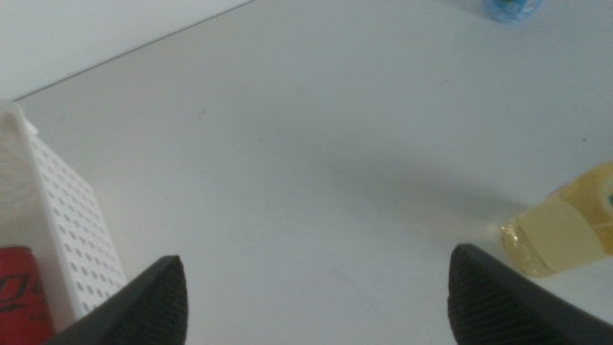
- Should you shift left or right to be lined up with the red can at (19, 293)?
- Left, no doubt.
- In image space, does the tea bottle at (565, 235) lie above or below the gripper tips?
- In the camera image, the tea bottle at (565, 235) is above the gripper tips.
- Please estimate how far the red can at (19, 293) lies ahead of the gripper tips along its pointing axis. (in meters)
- The red can at (19, 293): 0.192 m.
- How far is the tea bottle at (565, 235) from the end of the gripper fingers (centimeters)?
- My estimate: 30.4 cm.
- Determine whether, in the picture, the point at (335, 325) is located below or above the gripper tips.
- In the picture, the point at (335, 325) is below the gripper tips.
